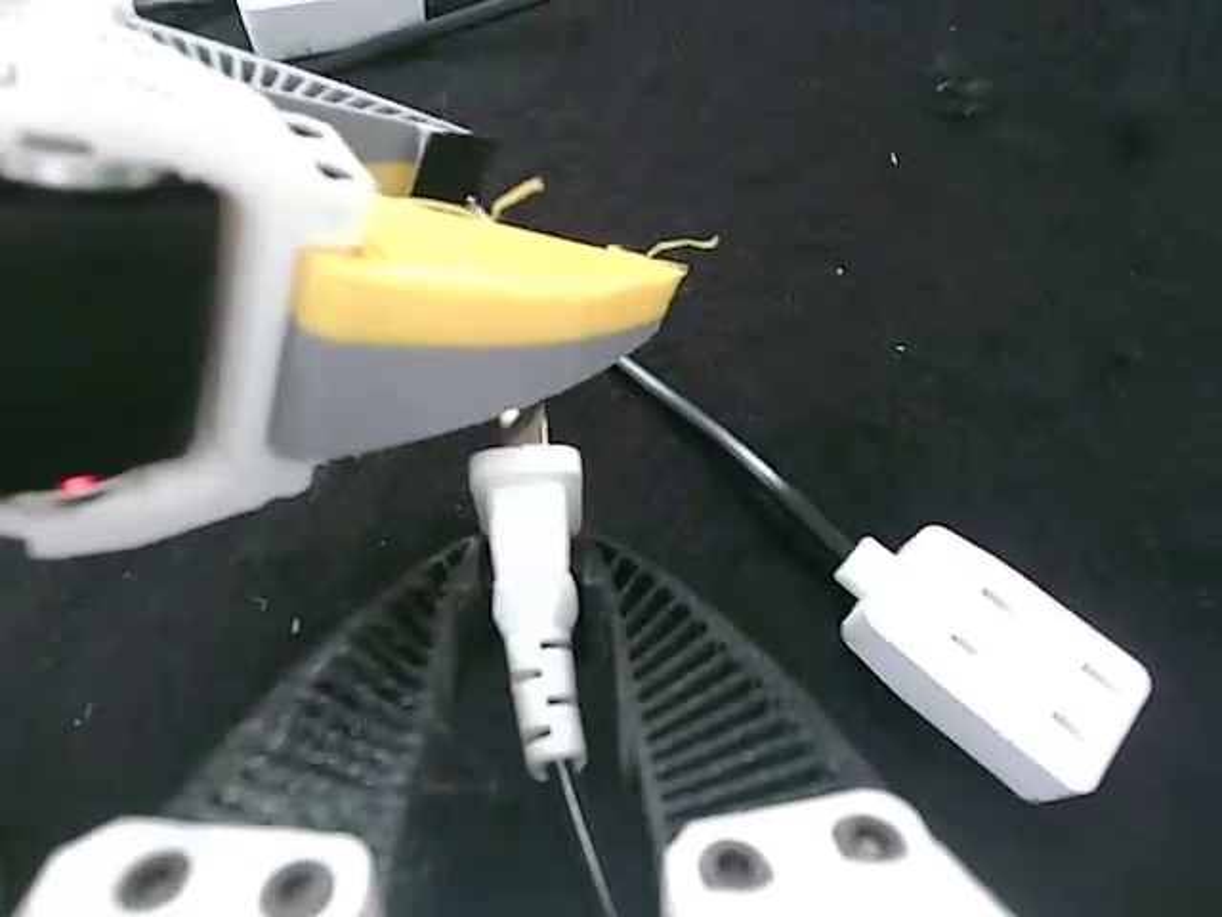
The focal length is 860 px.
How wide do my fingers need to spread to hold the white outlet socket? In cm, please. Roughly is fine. 3 centimetres
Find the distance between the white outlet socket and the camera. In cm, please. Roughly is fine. 16 centimetres
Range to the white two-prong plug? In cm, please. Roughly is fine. 11 centimetres
